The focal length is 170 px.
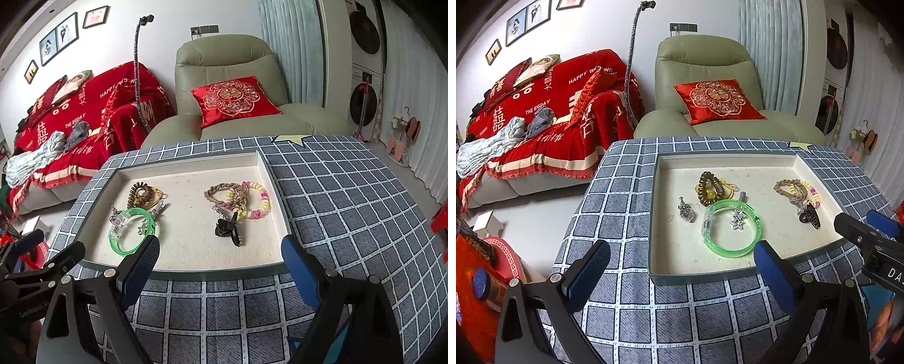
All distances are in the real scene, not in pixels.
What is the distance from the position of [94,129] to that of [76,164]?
535mm

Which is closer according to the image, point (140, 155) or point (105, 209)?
point (105, 209)

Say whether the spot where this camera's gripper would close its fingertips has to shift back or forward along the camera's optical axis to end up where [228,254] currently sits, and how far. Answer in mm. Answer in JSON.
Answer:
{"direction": "forward", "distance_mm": 60}

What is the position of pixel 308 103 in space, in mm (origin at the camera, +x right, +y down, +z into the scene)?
(591, -585, 924)

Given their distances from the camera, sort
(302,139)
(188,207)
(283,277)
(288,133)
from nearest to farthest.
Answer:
(283,277), (188,207), (302,139), (288,133)

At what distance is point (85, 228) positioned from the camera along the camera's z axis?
0.209 metres

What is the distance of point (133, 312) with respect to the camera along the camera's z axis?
0.140 metres

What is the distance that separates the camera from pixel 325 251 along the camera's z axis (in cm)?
17.2

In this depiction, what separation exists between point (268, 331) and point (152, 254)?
0.132 metres

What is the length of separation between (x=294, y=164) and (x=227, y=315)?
0.921 ft

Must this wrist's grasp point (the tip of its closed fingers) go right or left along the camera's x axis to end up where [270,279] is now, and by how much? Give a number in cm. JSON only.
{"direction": "right", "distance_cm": 5.4}

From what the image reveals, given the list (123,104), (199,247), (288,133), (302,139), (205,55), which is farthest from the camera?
(205,55)

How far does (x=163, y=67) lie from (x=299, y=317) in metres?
1.757

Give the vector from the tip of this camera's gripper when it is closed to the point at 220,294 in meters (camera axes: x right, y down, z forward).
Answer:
(0.000, 0.070, 0.027)

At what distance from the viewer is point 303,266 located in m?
0.072

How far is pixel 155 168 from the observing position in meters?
0.317

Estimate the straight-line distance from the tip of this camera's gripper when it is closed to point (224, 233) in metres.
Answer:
0.077

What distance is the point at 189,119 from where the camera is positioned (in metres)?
0.857

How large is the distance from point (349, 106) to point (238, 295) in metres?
1.417

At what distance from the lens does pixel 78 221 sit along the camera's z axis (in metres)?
0.254

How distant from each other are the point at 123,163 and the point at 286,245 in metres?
0.442

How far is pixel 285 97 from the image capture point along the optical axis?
1.042 metres

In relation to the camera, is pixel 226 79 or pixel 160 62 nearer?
pixel 226 79

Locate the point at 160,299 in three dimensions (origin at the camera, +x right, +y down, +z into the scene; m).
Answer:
(-0.065, 0.119, 0.154)

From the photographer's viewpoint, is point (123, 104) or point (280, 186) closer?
point (280, 186)

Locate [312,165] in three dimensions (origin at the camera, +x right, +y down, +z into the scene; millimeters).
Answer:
(182, -50, 300)

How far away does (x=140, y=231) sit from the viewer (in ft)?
0.732
